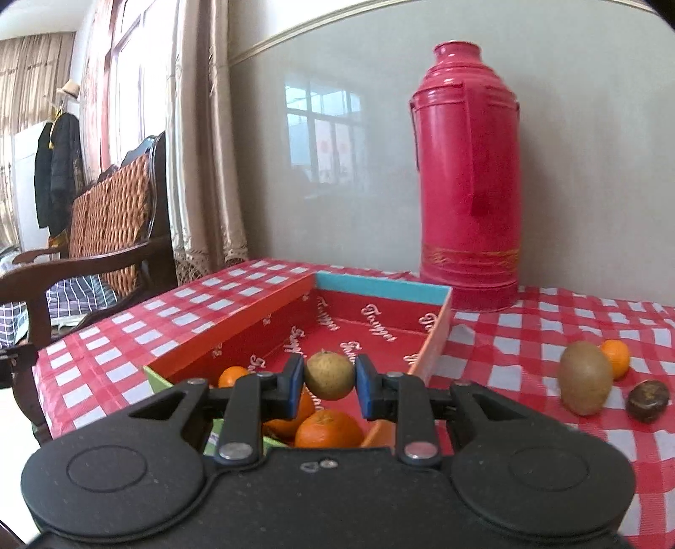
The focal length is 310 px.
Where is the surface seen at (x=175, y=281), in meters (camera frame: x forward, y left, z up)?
(0.814, 0.436, 0.016)

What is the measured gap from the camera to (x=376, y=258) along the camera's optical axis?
0.603 meters

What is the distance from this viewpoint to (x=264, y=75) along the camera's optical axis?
2.050 ft

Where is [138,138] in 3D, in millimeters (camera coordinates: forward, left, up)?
(1219, 951, 738)

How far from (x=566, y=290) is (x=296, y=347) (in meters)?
0.417

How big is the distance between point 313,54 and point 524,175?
1.609 feet

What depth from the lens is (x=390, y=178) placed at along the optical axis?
0.542m

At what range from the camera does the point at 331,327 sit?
1.194 ft

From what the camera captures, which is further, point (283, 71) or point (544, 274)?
point (283, 71)

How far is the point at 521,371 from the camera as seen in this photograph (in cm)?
24.4

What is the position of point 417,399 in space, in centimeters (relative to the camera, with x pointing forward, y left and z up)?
(8.0, -2.4, -3.1)

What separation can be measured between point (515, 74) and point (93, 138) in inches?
84.79

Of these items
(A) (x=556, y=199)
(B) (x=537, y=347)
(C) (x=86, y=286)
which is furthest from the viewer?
(C) (x=86, y=286)

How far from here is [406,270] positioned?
0.573 meters

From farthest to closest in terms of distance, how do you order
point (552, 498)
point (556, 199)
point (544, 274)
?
point (544, 274) → point (556, 199) → point (552, 498)

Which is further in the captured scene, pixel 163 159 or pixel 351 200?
pixel 163 159

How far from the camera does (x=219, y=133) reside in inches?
25.26

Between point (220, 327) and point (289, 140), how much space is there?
526 mm

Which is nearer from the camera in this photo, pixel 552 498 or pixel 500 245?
pixel 552 498

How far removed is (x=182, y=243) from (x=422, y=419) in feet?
2.460

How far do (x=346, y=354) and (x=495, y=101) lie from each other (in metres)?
0.336

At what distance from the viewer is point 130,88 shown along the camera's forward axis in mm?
1188

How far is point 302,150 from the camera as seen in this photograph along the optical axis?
2.074 ft
